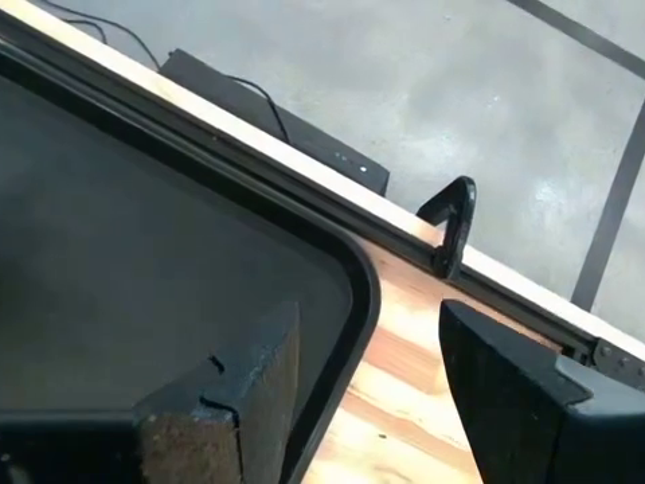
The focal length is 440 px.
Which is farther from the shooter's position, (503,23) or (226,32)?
(503,23)

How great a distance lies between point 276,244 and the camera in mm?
395

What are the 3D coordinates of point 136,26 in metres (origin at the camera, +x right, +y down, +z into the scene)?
(-0.583, -0.676, 1.369)

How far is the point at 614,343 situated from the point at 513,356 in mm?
410

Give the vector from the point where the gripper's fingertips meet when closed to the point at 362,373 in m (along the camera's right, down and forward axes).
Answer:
(0.022, 0.096, 0.271)

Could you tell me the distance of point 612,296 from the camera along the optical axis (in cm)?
139.3

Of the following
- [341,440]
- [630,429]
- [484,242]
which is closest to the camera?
[630,429]

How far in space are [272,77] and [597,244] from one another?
3.961 feet

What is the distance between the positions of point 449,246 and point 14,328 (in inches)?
14.44

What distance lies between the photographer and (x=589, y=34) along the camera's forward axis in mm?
1619

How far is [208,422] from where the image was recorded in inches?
1.86

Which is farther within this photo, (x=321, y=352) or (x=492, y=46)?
(x=492, y=46)

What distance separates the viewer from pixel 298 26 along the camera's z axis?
1.447 metres

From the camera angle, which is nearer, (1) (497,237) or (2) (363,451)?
(2) (363,451)

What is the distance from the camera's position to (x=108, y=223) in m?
0.379

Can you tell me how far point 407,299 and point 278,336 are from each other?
0.331 m

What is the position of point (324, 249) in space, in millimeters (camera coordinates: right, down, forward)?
(2, 7, 398)

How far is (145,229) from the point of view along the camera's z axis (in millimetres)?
382

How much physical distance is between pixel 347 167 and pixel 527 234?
80.7 centimetres

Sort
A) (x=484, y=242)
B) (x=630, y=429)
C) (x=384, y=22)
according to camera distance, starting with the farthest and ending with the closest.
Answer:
(x=384, y=22) > (x=484, y=242) > (x=630, y=429)

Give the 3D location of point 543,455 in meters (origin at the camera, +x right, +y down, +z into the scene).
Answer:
(0.033, 0.032, 0.063)

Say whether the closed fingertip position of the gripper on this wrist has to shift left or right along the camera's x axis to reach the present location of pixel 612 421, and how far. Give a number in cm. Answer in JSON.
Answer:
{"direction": "right", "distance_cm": 2.2}

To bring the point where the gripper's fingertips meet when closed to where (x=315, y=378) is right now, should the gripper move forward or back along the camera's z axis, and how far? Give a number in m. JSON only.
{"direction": "forward", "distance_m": 0.265}

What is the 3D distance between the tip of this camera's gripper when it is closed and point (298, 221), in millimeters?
284

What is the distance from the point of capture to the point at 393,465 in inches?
14.54

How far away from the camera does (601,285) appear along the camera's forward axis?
1.396 m

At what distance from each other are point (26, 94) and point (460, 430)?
1.611 feet
